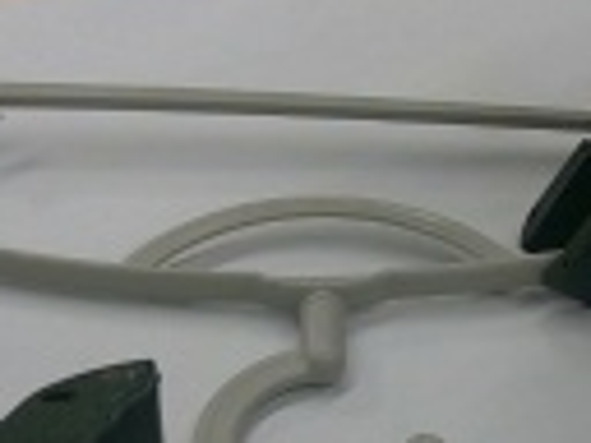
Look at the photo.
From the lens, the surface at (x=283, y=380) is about 27.5 cm away.
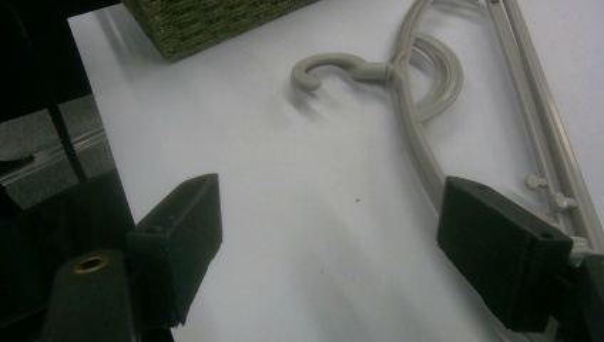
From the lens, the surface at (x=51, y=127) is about 140.7 cm away.
